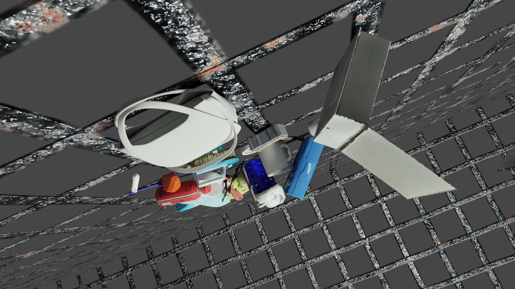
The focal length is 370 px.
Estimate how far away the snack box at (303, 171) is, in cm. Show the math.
Edge pixels: (312, 136), (288, 195)
Actual span ≈ 21.2 cm
Span in pixels = sqrt((312 - 288)^2 + (195 - 136)^2) = 64 px
Distance from the camera = focal length * actual span / span in pixels = 370 * 21.2 / 64 = 122.6 cm
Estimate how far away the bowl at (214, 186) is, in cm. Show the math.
Edge pixels: (199, 178), (223, 178)
Actual span ≈ 7.7 cm
Span in pixels = 223 - 199 = 24 px
Distance from the camera = focal length * actual span / span in pixels = 370 * 7.7 / 24 = 118.7 cm
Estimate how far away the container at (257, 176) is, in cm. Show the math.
Edge pixels: (249, 160), (265, 190)
Actual span ≈ 12.5 cm
Span in pixels = sqrt((265 - 249)^2 + (190 - 160)^2) = 34 px
Distance from the camera = focal length * actual span / span in pixels = 370 * 12.5 / 34 = 136.0 cm
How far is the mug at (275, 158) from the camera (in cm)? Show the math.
Edge pixels: (262, 164), (292, 152)
Actual span ≈ 10.5 cm
Span in pixels = sqrt((292 - 262)^2 + (164 - 152)^2) = 32 px
Distance from the camera = focal length * actual span / span in pixels = 370 * 10.5 / 32 = 121.4 cm
